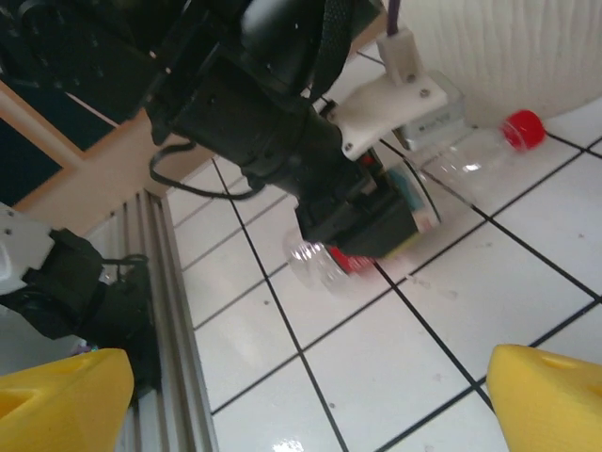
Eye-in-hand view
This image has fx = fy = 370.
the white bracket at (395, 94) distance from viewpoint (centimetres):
22.3
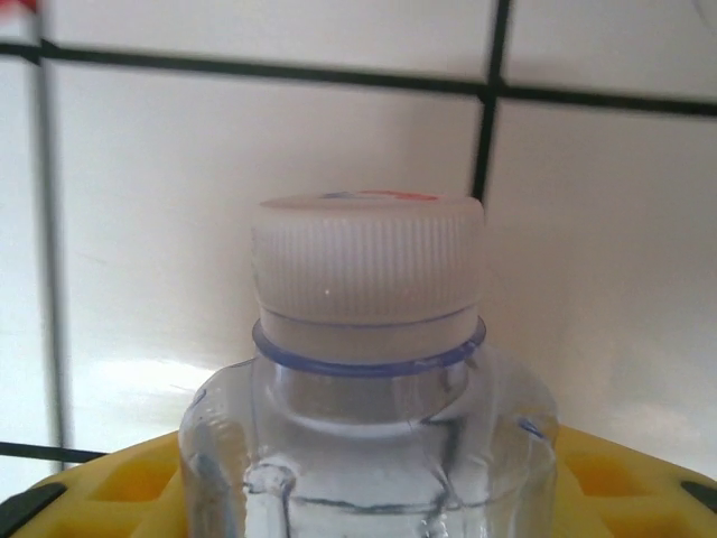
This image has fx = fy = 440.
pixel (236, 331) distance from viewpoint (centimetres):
10.8
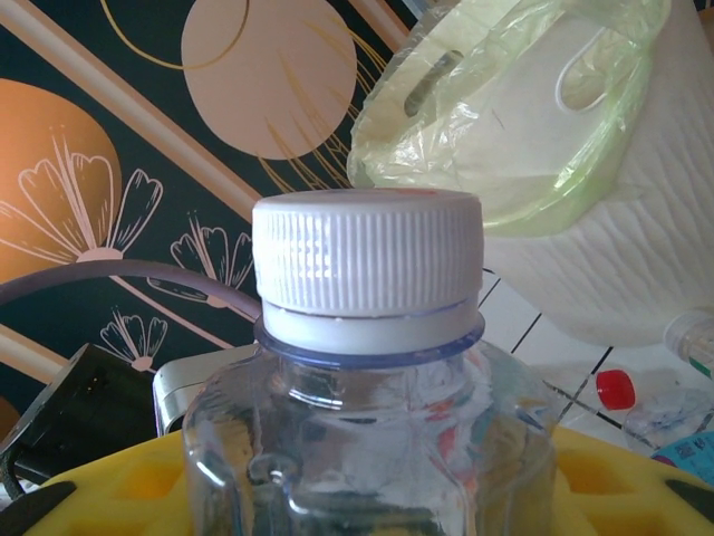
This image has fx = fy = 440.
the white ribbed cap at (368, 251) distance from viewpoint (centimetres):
7.0
